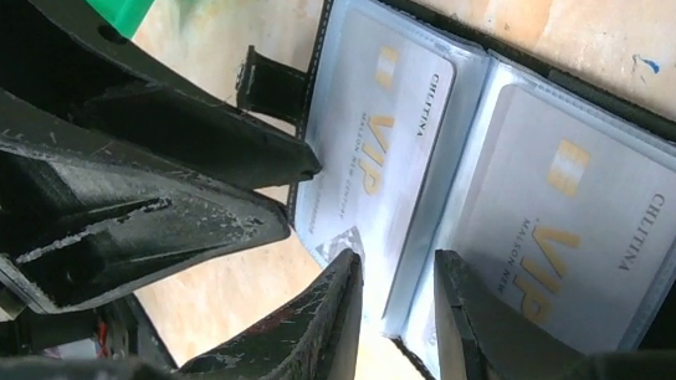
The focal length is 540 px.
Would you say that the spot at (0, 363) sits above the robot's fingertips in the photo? No.
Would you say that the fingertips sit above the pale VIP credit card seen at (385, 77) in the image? No.
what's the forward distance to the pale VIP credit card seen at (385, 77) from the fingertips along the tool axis Close to 2 inches.
